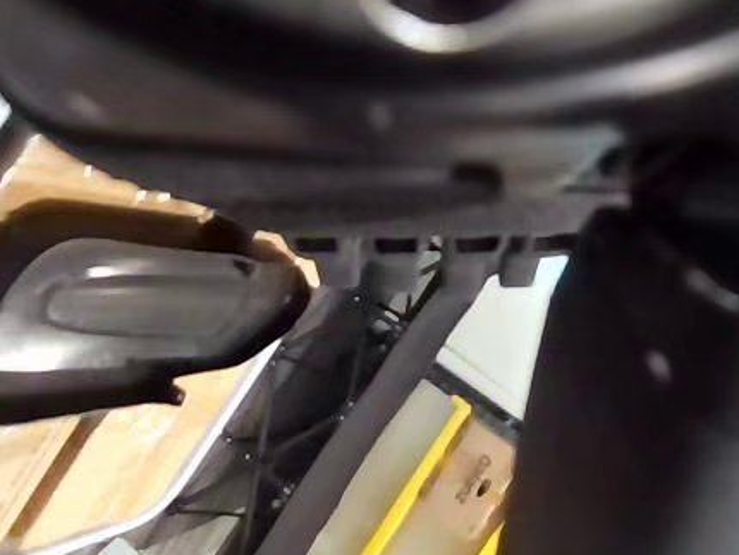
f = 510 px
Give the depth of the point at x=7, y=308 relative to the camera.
Looks like 32.4 cm.
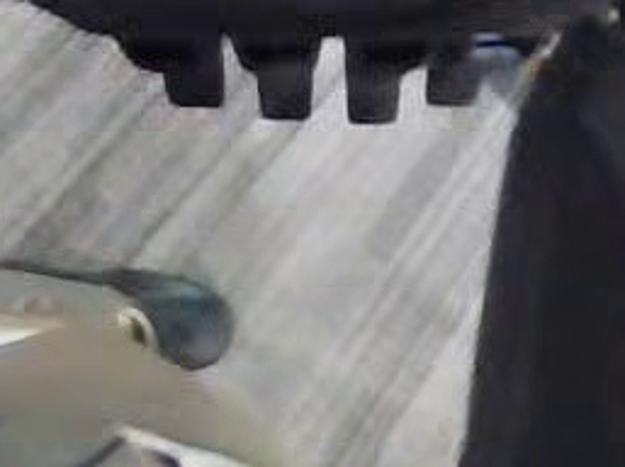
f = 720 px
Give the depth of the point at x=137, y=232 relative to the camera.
Looks like 54.7 cm.
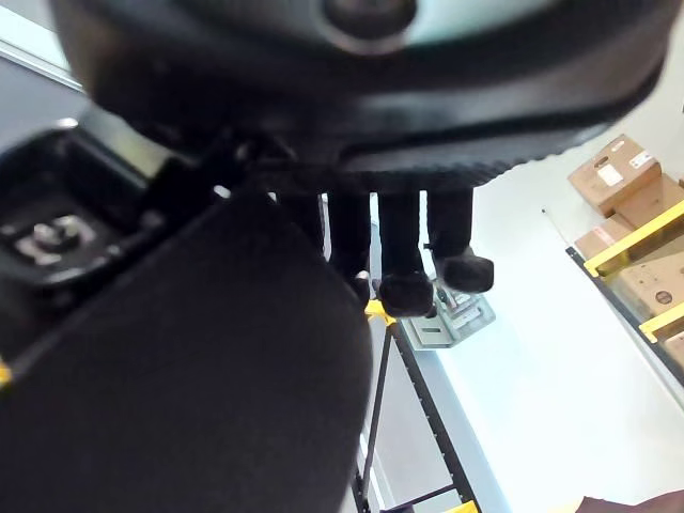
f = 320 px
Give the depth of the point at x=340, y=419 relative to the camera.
Looks like 6.1 cm.
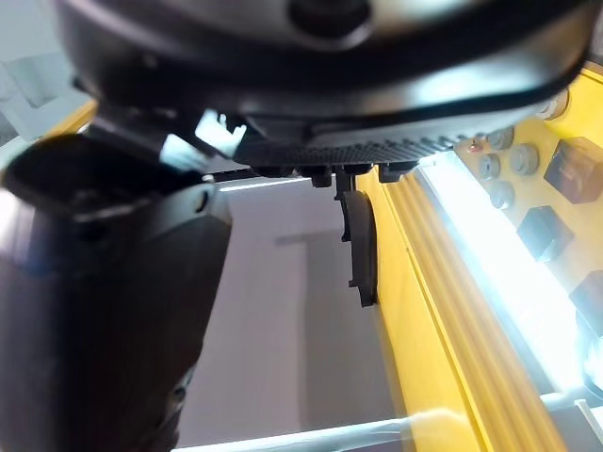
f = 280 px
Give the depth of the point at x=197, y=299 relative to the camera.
Looks like 7.9 cm.
